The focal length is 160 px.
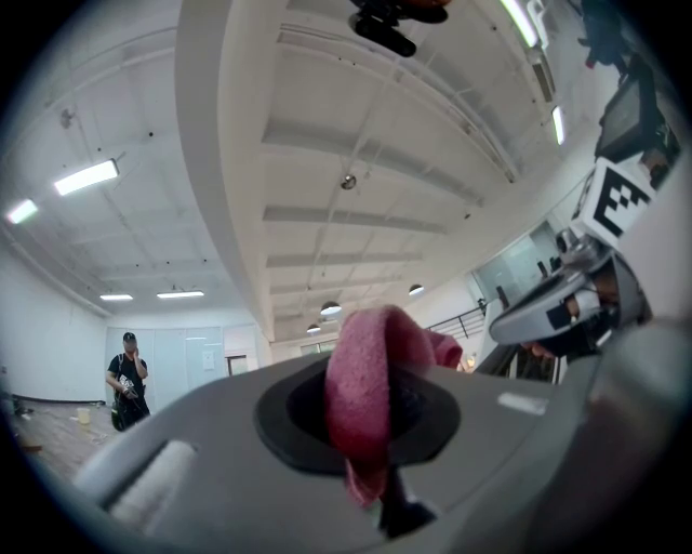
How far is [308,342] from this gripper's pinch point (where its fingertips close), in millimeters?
7952

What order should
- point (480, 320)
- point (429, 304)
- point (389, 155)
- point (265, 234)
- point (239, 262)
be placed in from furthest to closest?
point (429, 304)
point (480, 320)
point (265, 234)
point (389, 155)
point (239, 262)

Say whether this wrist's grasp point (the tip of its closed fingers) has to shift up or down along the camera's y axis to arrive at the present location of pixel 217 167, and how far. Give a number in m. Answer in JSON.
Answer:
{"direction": "up", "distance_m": 0.596}

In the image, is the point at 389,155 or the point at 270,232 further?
the point at 270,232

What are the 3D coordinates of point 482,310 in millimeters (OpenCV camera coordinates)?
(4477, 1332, 4425)

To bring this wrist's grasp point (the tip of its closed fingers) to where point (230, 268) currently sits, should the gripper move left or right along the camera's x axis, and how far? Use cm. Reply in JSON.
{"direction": "left", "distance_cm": 116.9}

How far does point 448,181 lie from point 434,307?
4746 mm

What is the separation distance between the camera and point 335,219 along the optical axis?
3401mm

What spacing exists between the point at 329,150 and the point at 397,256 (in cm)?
440.8

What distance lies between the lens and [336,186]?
9.022ft

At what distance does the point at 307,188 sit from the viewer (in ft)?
8.703

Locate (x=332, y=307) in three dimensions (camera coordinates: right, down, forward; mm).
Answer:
(-374, 902, 3805)

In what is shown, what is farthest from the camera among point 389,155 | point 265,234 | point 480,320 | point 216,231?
point 480,320

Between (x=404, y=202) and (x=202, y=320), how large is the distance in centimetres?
617.6

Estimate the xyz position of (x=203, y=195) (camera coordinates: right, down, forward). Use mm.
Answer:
(-859, -446, 728)

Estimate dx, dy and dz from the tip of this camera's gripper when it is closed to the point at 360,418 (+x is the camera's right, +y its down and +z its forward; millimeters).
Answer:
(-2, 22, -45)

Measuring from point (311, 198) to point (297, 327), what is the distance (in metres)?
6.118

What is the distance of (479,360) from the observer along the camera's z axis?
7.788ft

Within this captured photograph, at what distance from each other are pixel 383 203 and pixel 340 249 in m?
1.729

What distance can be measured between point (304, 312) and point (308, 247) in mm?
4355

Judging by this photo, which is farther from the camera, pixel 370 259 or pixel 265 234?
pixel 370 259

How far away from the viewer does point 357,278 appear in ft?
20.558

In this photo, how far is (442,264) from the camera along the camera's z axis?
17.995 feet

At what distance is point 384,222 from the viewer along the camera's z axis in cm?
392.8

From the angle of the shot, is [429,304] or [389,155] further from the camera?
[429,304]

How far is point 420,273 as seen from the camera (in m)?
6.343

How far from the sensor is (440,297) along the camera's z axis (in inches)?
228.77
